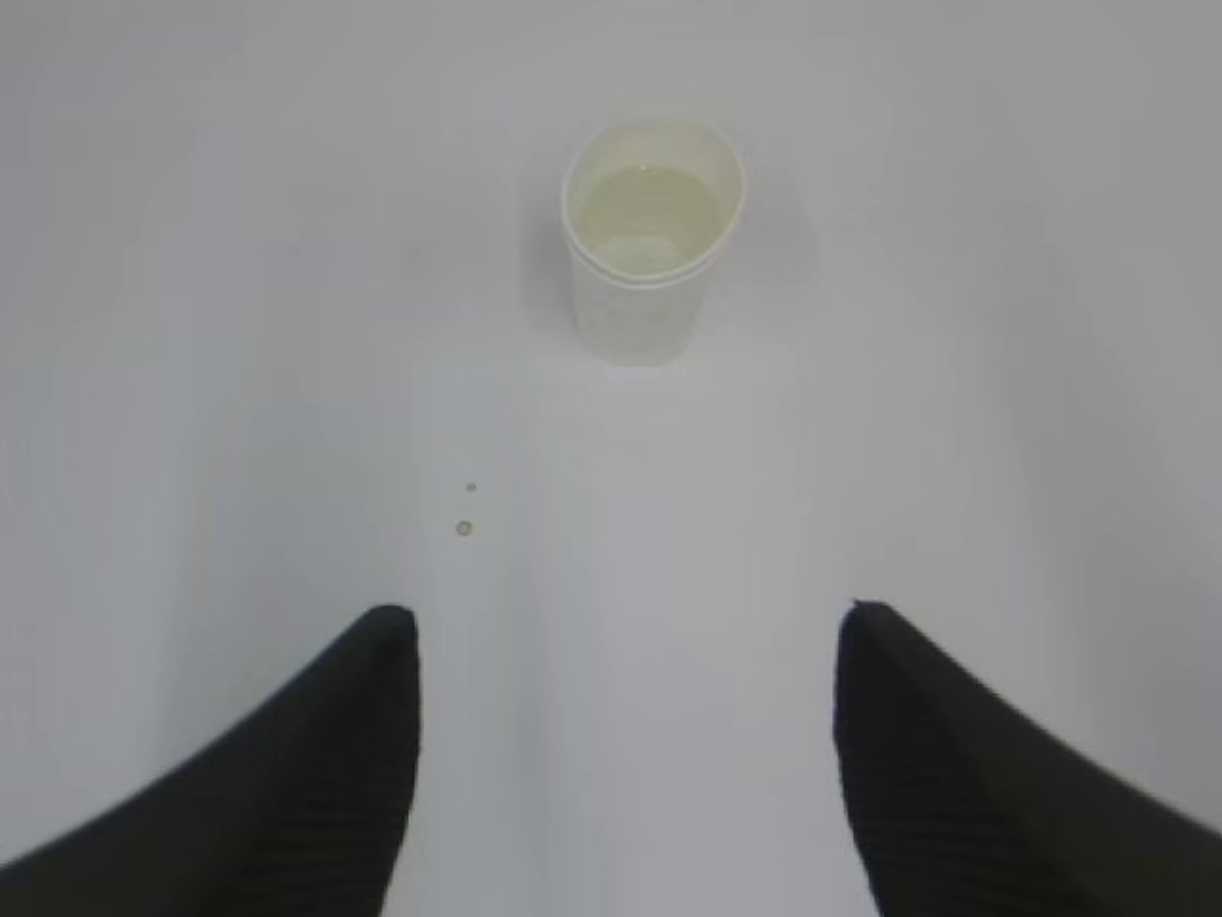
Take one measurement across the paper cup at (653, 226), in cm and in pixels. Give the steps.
Actual span ≈ 9.9 cm
Opposite edges: (653, 123), (653, 363)
Apparent span = 363 − 123 = 240 px
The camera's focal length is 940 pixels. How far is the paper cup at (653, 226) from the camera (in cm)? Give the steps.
Depth = focal length × actual span ÷ apparent span = 940 × 9.9 ÷ 240 = 38.8 cm
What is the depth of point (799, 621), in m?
0.370
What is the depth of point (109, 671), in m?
0.350
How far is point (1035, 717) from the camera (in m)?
0.359
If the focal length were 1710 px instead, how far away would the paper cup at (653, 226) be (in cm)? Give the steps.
Depth = focal length × actual span ÷ apparent span = 1710 × 9.9 ÷ 240 = 70.5 cm
